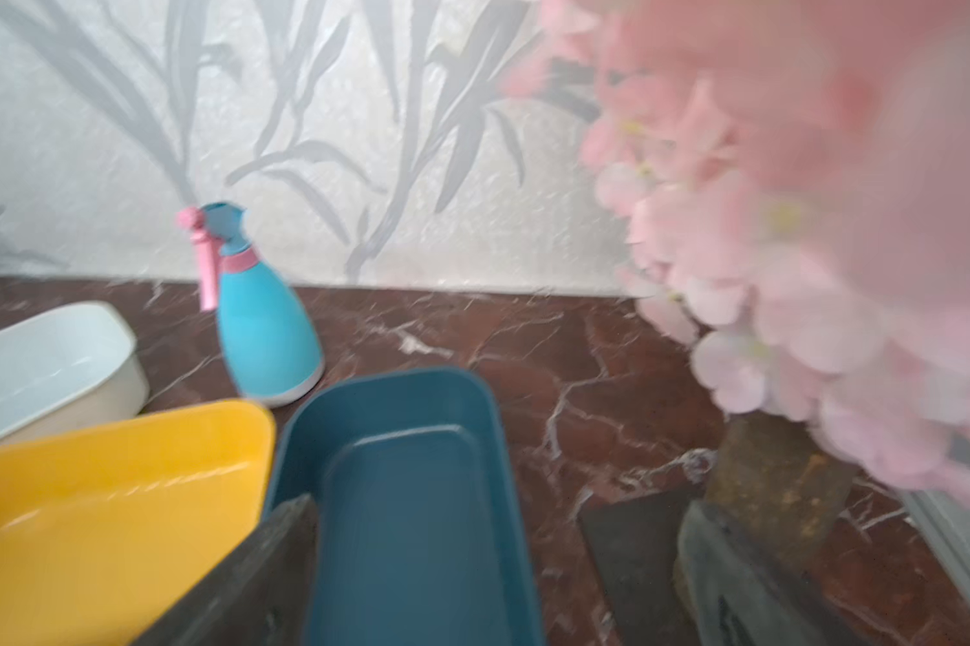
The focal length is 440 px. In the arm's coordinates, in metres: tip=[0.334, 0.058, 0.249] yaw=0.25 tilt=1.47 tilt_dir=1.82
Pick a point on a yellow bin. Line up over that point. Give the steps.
Yellow bin: at (60, 536)
Spot straight below the gripper: below the picture
Gap right in the picture ≈ -0.344 m
Gap up in the picture ≈ 0.122 m
Picture right, in the arm's axes = (cos(yaw), sin(yaw)) = (cos(0.25), sin(0.25)) = (0.969, 0.247)
Picture up, in the arm's axes = (-sin(yaw), cos(yaw)) = (-0.247, 0.969)
Move = gap right * picture right + gap up * picture up = -0.344 * (0.969, 0.247) + 0.122 * (-0.247, 0.969) = (-0.363, 0.033) m
Goal = tip + move = (0.334, 0.058) + (-0.363, 0.033) = (-0.029, 0.091) m
Distance to move = sqrt((-0.363)^2 + 0.033^2) = 0.364 m
Lined up already (within 0.02 m)? 0.364 >= 0.02, so no
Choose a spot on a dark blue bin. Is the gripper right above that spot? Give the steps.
Dark blue bin: at (392, 448)
Spot straight below the gripper: below the picture
Gap right in the picture ≈ -0.105 m
Gap up in the picture ≈ 0.193 m
Picture right, in the arm's axes = (cos(yaw), sin(yaw)) = (cos(0.25), sin(0.25)) = (0.969, 0.247)
Picture up, in the arm's axes = (-sin(yaw), cos(yaw)) = (-0.247, 0.969)
Move = gap right * picture right + gap up * picture up = -0.105 * (0.969, 0.247) + 0.193 * (-0.247, 0.969) = (-0.149, 0.161) m
Goal = tip + move = (0.334, 0.058) + (-0.149, 0.161) = (0.185, 0.219) m
Distance to move = sqrt((-0.149)^2 + 0.161^2) = 0.219 m
Lined up (within 0.02 m)? 0.219 >= 0.02, so no
